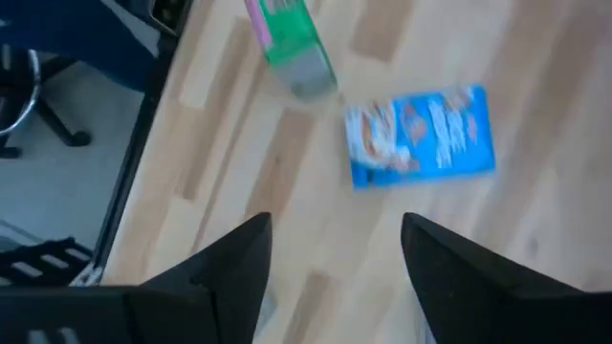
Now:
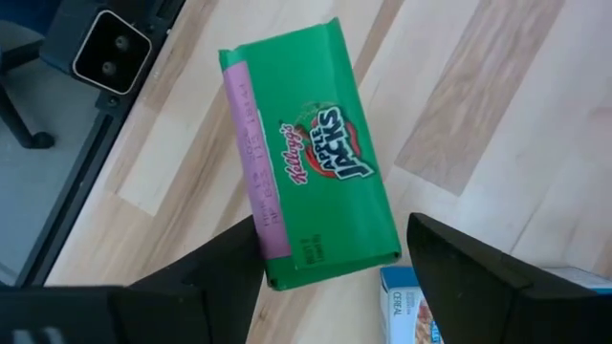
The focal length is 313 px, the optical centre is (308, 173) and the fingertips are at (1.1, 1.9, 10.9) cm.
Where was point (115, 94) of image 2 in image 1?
[169, 32]
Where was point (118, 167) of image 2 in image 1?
[175, 81]
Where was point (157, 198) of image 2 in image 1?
[204, 93]
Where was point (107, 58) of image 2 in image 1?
[163, 7]
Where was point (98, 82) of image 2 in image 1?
[162, 23]
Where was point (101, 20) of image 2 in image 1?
out of view
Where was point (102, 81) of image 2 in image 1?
[163, 22]
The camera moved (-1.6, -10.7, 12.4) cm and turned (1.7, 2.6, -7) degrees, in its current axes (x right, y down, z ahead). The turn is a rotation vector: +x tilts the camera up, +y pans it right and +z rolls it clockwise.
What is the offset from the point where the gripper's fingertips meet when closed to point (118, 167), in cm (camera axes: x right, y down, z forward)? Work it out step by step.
In image 1: (175, 81)
Lens distortion: small
Corrected for the turn = (175, 81) rotated by (-1.7, -2.6, 7) degrees = (171, 73)
Parallax in y = 73 - 167 = -94 px
Pixels from centre = 73 - 173 = -100 px
Depth = (focal length · move down - pixels from centre · move ahead) / parallax = (313 · (-10.7) - (-100) · 12.4) / (-94) = (-3349.1 - (-1240)) / (-94) = -2109.1 / (-94) = 22.4 cm
Right of the camera ≈ -13.8 cm
Down from the camera ≈ -0.4 cm
From the fingertips = (right, down, depth) - fingertips = (-13.8, -0.4, 22.4) - (1.1, 1.9, 10.9) = (-14.9, -2.3, 11.5) cm
Would closing now pinch that exact spot? no
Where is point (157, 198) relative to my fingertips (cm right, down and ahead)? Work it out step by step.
In image 1: (204, 93)
Lens distortion: small
Corrected for the turn = (204, 93) rotated by (-1.7, -2.6, 7) degrees = (199, 89)
Parallax in y = 89 - 198 = -109 px
Pixels from centre = 89 - 173 = -84 px
Depth = (focal length · move down - pixels from centre · move ahead) / parallax = (313 · (-10.7) - (-84) · 12.4) / (-109) = (-3349.1 - (-1041.6)) / (-109) = -2307.5 / (-109) = 21.2 cm
Right of the camera = (x - centre x) · depth / focal length = (157 - 308) · 21.2 / 313 = -10.2 cm
Down from the camera = (y - centre y) · depth / focal length = (198 - 173) · 21.2 / 313 = 1.7 cm
From the fingertips = (right, down, depth) - fingertips = (-10.2, 1.7, 21.2) - (1.1, 1.9, 10.9) = (-11.3, -0.2, 10.3) cm
Would closing now pinch that exact spot? no
